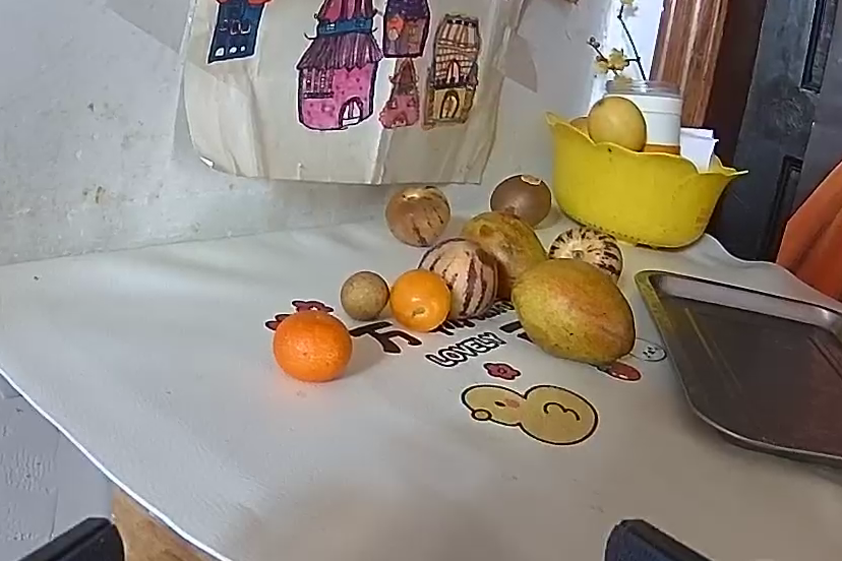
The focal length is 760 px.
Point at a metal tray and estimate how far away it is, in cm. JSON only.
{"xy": [789, 378], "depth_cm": 44.6}
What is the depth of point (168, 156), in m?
0.444
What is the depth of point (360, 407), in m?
0.317
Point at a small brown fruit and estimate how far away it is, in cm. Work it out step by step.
Pixel: (416, 213)
Edge pixels: (385, 216), (450, 216)
Span in the image = 450 − 385 = 65 px
Real span ≈ 4.9 cm
Depth = focal length × real span / span in the image = 760 × 4.9 / 65 = 57.3 cm
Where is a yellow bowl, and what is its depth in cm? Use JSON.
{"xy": [653, 199], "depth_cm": 67.0}
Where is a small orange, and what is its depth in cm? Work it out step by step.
Pixel: (308, 341)
Edge pixels: (273, 346), (352, 346)
Span in the image = 352 − 273 = 79 px
Real span ≈ 3.4 cm
Depth = focal length × real span / span in the image = 760 × 3.4 / 79 = 32.7 cm
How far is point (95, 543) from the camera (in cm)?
11.9
